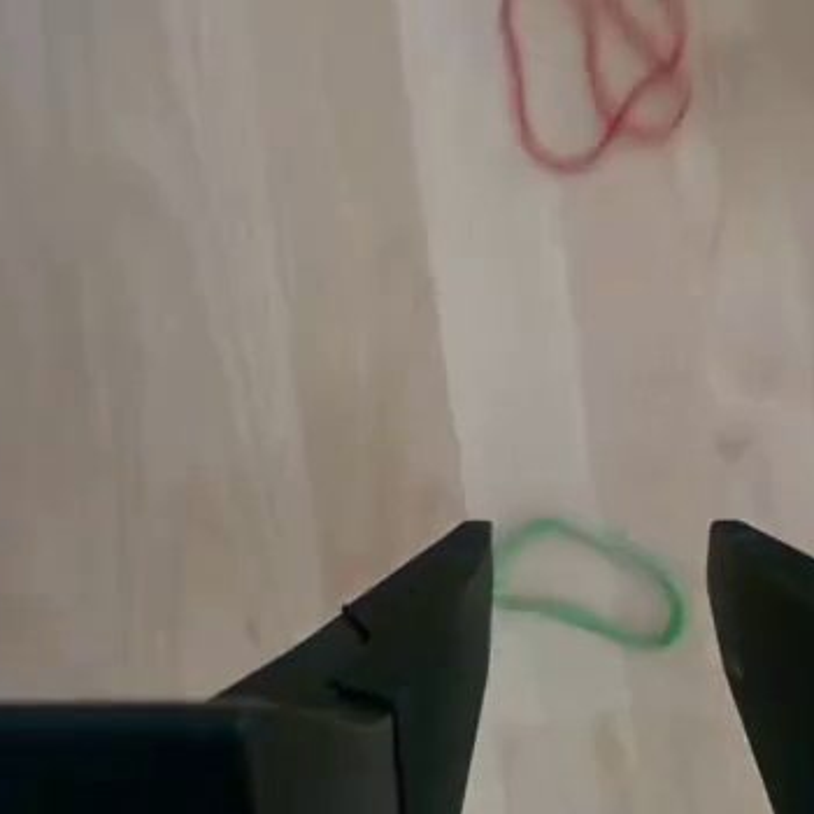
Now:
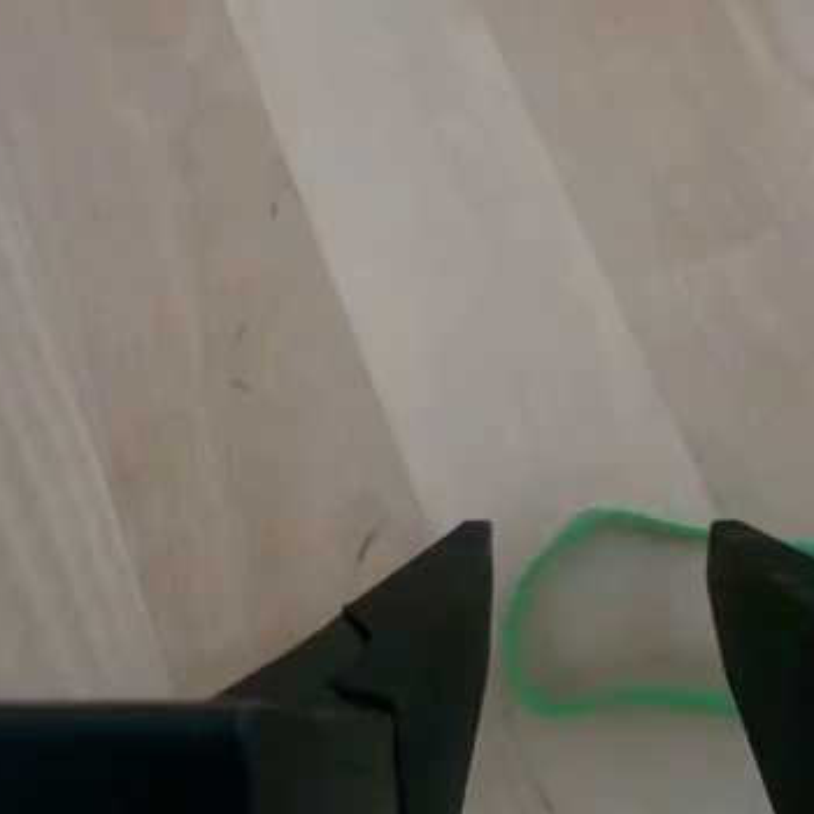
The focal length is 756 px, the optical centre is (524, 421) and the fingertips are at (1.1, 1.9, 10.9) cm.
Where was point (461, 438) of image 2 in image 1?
[493, 462]
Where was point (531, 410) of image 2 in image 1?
[530, 456]
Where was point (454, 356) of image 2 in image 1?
[499, 417]
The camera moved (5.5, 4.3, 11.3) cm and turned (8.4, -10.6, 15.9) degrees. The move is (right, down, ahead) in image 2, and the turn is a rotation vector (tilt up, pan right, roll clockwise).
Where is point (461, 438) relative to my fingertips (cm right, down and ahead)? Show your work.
In image 1: (493, 462)
Lens distortion: small
Without the rotation = (493, 462) rotated by (-8.4, 10.6, -15.9) degrees = (661, 562)
Parallax in x = 661 - 461 = 200 px
Pixels from centre = 661 - 524 = 137 px
Depth = (focal length * move right - pixels from centre * move ahead) / parallax = (756 * 5.5 - 137 * 11.3) / 200 = (4158 - 1548.1) / 200 = 2609.9 / 200 = 13.0 cm
Right of the camera = (x - centre x) * depth / focal length = (461 - 524) * 13.0 / 756 = -1.1 cm
Down from the camera = (y - centre y) * depth / focal length = (438 - 421) * 13.0 / 756 = 0.3 cm
From the fingertips = (right, down, depth) - fingertips = (-1.1, 0.3, 13.0) - (1.1, 1.9, 10.9) = (-2.2, -1.6, 2.1) cm
Between the fingers? no
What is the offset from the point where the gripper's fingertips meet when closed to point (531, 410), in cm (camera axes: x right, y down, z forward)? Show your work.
In image 1: (530, 456)
Lens distortion: small
Without the rotation = (530, 456) rotated by (-8.4, 10.6, -15.9) degrees = (697, 546)
Parallax in x = 697 - 531 = 166 px
Pixels from centre = 697 - 524 = 173 px
Depth = (focal length * move right - pixels from centre * move ahead) / parallax = (756 * 5.5 - 173 * 11.3) / 166 = (4158 - 1954.9) / 166 = 2203.1 / 166 = 13.3 cm
Right of the camera = (x - centre x) * depth / focal length = (531 - 524) * 13.3 / 756 = 0.1 cm
Down from the camera = (y - centre y) * depth / focal length = (410 - 421) * 13.3 / 756 = -0.2 cm
From the fingertips = (right, down, depth) - fingertips = (0.1, -0.2, 13.3) - (1.1, 1.9, 10.9) = (-1.0, -2.1, 2.4) cm
Between the fingers? no
